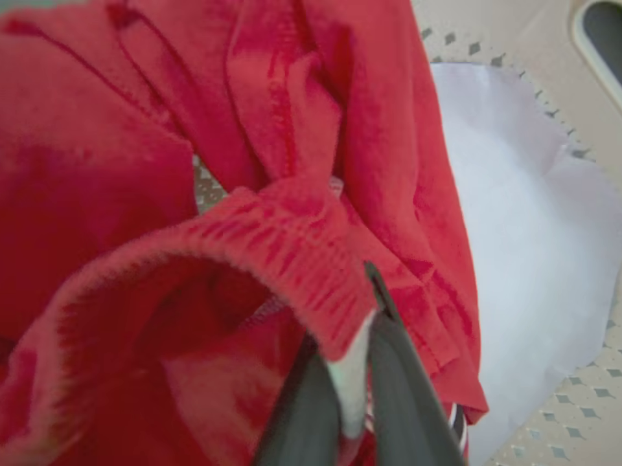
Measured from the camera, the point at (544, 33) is 122 mm away.
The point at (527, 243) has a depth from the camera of 167 mm.
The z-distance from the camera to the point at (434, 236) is 132 mm.
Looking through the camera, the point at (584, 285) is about 156 mm away.
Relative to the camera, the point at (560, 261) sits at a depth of 162 mm.
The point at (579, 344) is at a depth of 151 mm.
